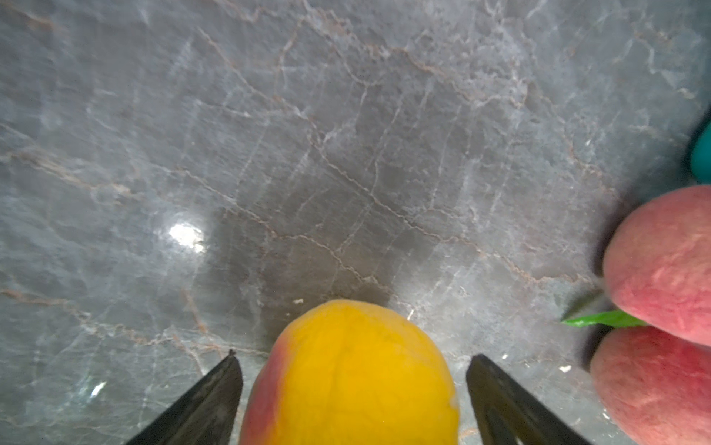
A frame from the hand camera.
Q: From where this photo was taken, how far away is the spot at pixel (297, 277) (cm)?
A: 11.1 centimetres.
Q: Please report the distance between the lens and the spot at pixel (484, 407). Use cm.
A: 8.4 centimetres.
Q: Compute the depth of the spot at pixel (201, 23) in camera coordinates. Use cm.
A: 7.8 centimetres.
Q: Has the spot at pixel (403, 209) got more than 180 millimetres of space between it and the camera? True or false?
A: False.
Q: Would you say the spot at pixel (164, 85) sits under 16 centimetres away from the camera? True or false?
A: True.
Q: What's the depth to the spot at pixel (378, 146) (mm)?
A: 103 millimetres.
